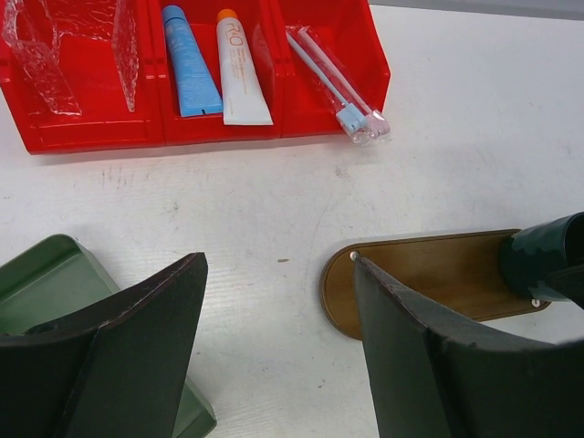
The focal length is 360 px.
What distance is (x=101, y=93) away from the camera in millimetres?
377

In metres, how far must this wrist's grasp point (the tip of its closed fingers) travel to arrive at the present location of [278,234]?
0.241

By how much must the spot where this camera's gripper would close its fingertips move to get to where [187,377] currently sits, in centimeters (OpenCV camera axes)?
(-8.9, 12.4, 17.7)

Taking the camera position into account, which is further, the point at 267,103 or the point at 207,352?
the point at 267,103

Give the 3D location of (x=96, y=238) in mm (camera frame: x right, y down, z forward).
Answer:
(-187, 15, 344)

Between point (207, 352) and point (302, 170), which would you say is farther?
point (302, 170)

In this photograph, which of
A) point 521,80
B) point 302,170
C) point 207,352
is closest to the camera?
point 207,352

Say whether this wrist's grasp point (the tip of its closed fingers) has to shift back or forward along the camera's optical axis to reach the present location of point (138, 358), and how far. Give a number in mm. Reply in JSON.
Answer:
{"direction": "back", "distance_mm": 62}

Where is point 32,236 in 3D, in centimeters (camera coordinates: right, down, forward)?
(-24.0, 1.3, 33.0)

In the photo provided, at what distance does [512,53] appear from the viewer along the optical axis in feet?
1.861

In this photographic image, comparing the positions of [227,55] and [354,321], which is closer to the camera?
[354,321]

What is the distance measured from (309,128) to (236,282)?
0.604ft

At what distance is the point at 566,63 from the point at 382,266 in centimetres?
52.7

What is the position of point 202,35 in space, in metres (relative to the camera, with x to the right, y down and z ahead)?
(-0.105, -0.224, 0.424)

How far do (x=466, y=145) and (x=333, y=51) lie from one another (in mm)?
222

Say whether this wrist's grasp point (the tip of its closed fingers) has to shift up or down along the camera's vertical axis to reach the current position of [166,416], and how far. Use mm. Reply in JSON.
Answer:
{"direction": "down", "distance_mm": 41}

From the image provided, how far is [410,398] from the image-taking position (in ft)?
0.254

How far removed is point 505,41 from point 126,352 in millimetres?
701

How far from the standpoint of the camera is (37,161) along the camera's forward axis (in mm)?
348

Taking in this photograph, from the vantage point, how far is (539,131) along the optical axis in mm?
535

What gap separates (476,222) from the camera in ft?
1.510

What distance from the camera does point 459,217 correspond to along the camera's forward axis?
456 mm

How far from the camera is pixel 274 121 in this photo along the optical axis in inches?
14.80

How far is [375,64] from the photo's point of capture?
1.299 ft

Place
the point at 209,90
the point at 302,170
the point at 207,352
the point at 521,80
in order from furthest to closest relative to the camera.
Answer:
the point at 521,80 > the point at 302,170 > the point at 209,90 > the point at 207,352

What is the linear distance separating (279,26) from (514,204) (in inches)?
14.99

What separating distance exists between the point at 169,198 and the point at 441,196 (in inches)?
12.98
